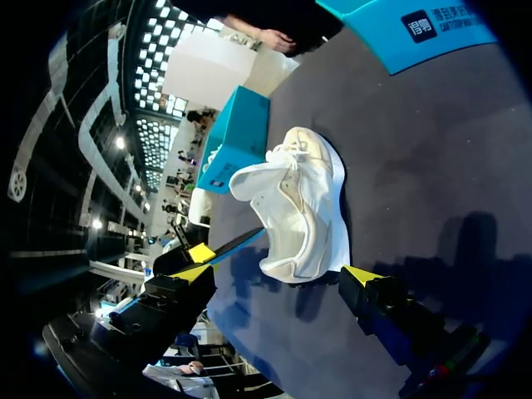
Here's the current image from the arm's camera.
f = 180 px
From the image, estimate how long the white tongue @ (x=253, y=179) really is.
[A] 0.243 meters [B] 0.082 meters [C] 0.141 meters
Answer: B
